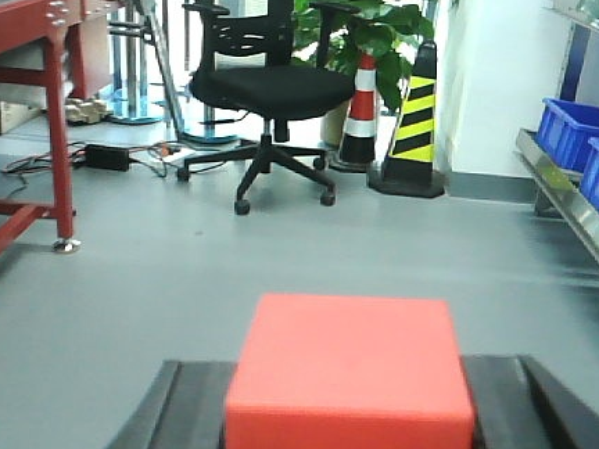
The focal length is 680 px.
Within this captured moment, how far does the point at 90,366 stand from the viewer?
172.3cm

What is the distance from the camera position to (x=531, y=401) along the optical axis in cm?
9.2

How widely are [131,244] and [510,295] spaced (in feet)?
4.097

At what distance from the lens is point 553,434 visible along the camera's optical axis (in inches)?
3.37

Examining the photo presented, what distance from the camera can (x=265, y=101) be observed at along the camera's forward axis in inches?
95.83

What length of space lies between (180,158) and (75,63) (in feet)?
2.986

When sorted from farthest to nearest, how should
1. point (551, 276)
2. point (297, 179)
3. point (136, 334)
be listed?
point (297, 179) → point (551, 276) → point (136, 334)

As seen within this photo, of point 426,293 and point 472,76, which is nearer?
point 426,293

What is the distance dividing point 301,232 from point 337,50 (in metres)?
0.941

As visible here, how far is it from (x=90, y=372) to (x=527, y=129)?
1.841m

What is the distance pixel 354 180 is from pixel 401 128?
34.3cm

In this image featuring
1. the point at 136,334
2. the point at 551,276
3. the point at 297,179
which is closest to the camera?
the point at 136,334

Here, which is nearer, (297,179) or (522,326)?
(522,326)

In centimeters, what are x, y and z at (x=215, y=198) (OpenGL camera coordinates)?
(-32.9, 10.2, -272.4)

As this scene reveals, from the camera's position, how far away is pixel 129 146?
311.5 cm

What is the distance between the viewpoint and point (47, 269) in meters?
2.147

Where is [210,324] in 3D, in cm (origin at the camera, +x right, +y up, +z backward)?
(-24.4, -27.6, -190.1)

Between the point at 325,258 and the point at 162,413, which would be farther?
the point at 325,258

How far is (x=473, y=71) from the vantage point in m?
2.626

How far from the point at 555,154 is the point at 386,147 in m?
1.006

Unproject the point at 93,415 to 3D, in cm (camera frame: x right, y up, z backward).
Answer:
(-45.4, -42.3, -156.4)

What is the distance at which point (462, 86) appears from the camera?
268.3 centimetres

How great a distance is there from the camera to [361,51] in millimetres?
2912
